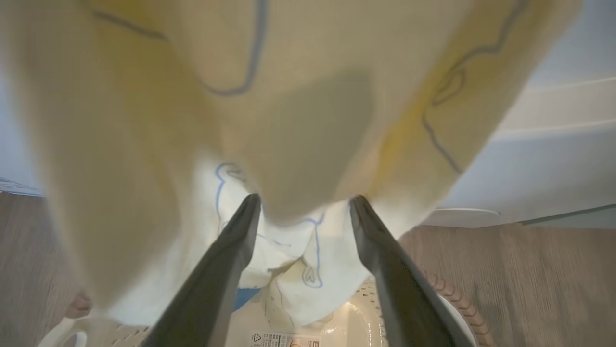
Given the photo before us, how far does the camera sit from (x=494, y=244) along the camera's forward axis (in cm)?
37.9

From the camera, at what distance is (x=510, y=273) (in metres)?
0.366

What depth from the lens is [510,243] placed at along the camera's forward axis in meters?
0.384

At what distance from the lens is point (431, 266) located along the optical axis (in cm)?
34.5

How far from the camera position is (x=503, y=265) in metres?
0.368

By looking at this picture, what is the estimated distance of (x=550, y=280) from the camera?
1.217ft

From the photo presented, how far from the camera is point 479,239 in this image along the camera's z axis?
375mm
